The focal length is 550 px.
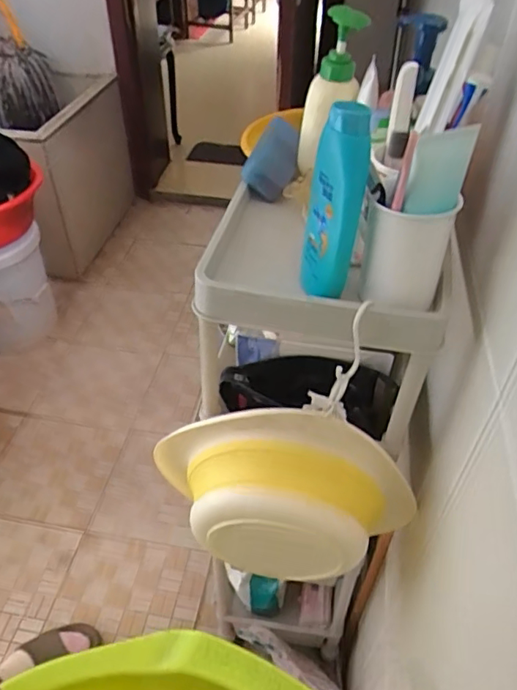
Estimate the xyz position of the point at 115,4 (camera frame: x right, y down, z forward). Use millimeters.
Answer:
(-505, -1199, 1922)

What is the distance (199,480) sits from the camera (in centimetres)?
60.7

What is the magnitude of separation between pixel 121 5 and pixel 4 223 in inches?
40.00

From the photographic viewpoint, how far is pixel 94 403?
1.598 metres

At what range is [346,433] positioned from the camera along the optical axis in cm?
53.3

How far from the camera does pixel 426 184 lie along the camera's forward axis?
0.414 meters

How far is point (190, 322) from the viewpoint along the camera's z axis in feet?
6.268

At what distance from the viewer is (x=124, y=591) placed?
3.738 ft

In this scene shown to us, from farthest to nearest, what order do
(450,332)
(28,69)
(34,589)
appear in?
1. (28,69)
2. (34,589)
3. (450,332)

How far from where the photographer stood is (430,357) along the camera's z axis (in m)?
0.474

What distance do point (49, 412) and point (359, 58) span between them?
127.5 cm

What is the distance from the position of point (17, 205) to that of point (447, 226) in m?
1.325

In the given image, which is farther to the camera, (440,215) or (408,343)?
(408,343)

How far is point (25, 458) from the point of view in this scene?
1414 millimetres

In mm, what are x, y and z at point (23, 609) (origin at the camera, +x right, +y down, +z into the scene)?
(-478, 537, 1110)

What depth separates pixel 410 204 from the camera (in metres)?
0.418

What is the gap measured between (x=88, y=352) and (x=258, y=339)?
1.286 m

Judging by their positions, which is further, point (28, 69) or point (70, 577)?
point (28, 69)

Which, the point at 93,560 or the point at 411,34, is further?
the point at 93,560

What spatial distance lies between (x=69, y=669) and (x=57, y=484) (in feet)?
3.357

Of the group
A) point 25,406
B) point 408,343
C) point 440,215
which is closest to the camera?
point 440,215

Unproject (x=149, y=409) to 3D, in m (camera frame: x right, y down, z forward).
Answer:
(-0.322, 0.190, 1.617)

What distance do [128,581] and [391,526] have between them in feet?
2.482
